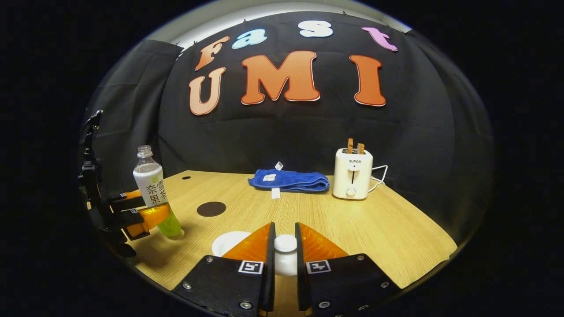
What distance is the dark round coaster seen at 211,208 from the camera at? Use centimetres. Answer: approx. 37.9 cm
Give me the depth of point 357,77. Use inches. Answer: approx. 17.5 in
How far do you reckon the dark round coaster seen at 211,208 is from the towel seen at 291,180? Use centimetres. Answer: approx. 32.5 cm
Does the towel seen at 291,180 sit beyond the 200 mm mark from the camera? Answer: yes
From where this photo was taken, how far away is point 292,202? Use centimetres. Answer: approx. 44.0 cm
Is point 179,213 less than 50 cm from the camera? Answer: yes
